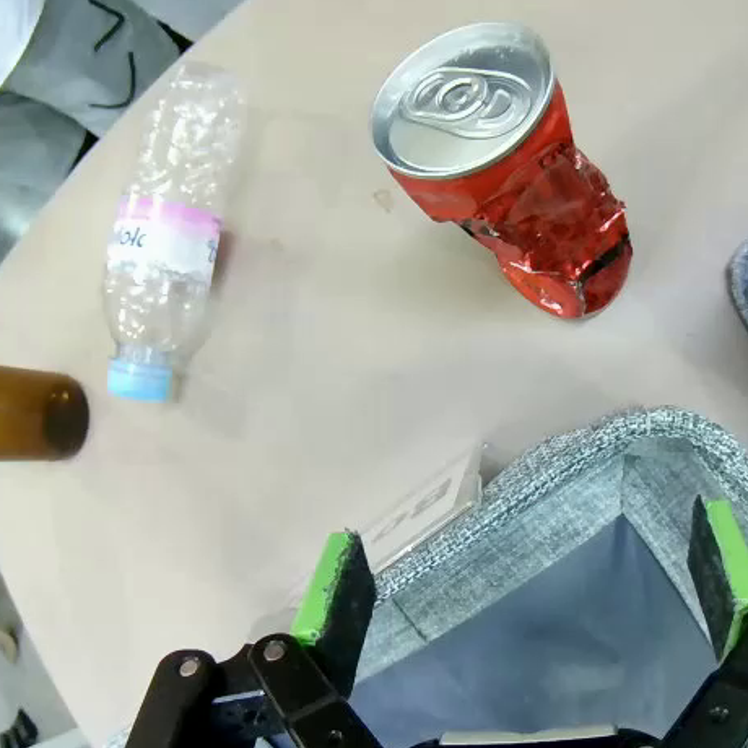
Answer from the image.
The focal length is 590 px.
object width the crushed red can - 4.5cm
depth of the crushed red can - 13.9cm
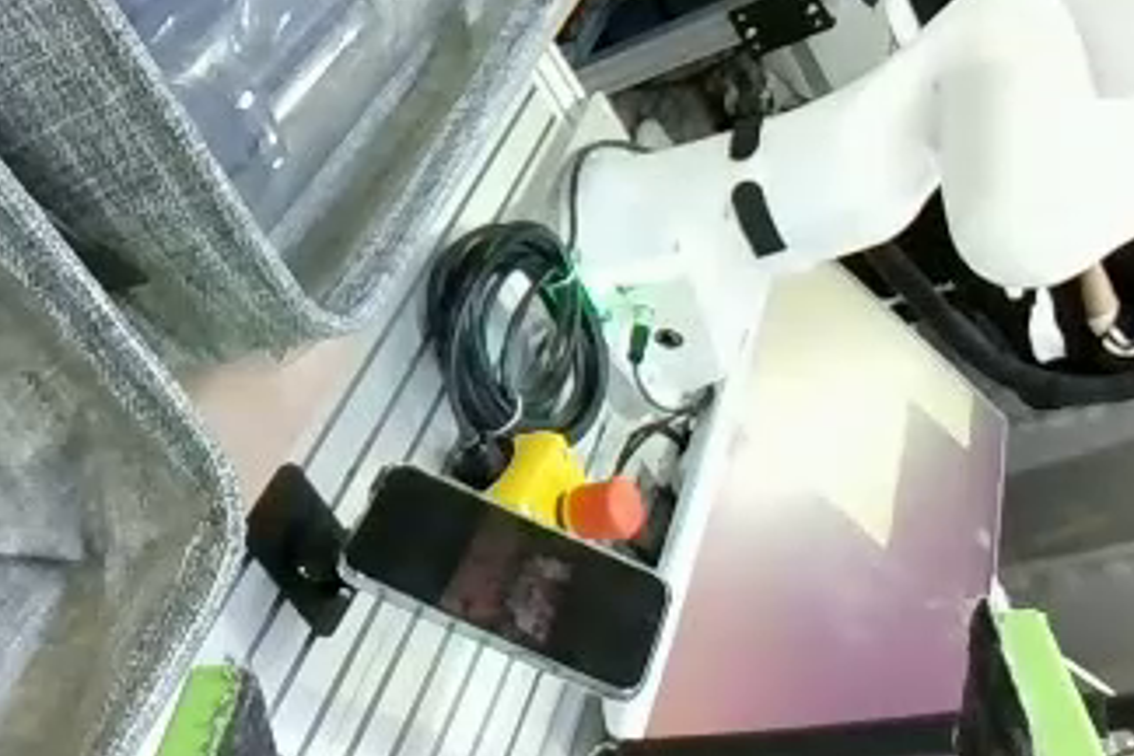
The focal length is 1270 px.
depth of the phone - 62.0cm
